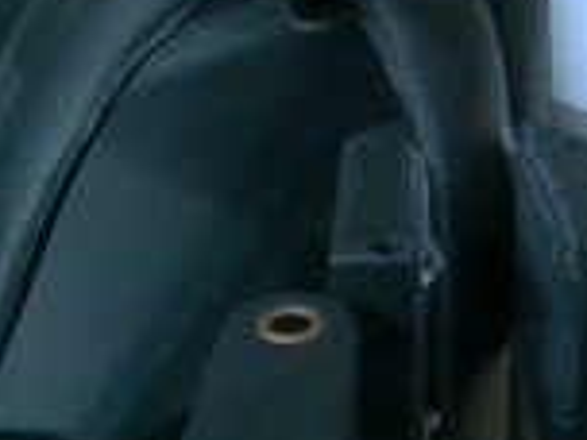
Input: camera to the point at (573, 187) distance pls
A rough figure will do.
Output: Depth: 8 cm.
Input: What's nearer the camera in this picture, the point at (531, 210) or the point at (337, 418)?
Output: The point at (337, 418), I think.
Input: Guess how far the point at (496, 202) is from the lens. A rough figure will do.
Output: About 10 cm from the camera.
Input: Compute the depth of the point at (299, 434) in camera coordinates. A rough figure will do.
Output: 6 cm.
